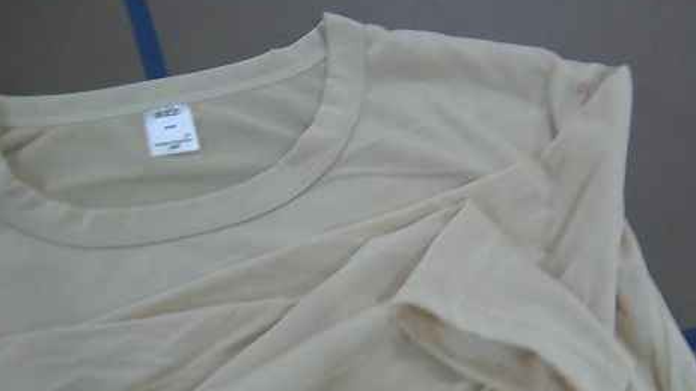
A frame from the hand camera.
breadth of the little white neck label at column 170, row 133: 0.021 m
